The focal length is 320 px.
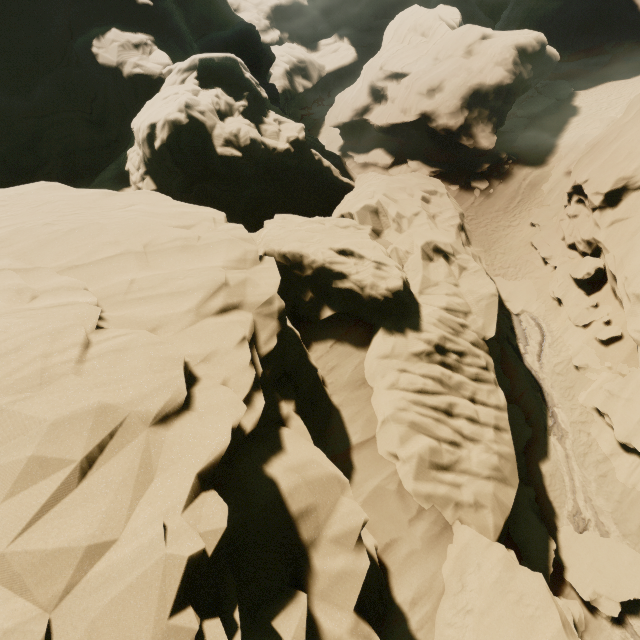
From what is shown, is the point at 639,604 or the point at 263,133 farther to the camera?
the point at 263,133

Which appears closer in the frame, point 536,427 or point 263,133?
point 536,427

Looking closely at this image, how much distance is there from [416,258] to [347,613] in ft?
39.5

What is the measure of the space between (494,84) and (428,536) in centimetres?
2934

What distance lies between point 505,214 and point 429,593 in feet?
72.2

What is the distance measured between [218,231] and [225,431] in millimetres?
6943

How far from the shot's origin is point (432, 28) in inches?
1088

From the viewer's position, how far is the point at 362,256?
12.3m

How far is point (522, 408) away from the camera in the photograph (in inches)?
551

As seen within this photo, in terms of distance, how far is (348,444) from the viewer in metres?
9.70

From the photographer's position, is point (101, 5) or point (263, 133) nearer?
point (263, 133)

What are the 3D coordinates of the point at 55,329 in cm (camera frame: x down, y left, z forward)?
(17, 487, 589)

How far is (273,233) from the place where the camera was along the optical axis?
12.3m

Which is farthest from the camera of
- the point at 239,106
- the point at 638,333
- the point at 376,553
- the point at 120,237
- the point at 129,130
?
the point at 129,130

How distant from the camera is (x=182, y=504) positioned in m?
4.80

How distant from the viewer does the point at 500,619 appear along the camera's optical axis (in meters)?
7.23

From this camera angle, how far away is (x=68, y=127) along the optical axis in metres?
17.8

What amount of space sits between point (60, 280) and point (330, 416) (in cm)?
796

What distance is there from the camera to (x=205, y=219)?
35.2 ft

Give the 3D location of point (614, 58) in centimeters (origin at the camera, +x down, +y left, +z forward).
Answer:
(-2505, -2821, 3066)

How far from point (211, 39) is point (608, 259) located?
32.0 m

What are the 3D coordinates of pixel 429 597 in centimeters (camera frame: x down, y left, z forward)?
(655, -259, 756)

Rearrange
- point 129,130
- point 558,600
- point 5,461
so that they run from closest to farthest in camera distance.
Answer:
1. point 5,461
2. point 558,600
3. point 129,130
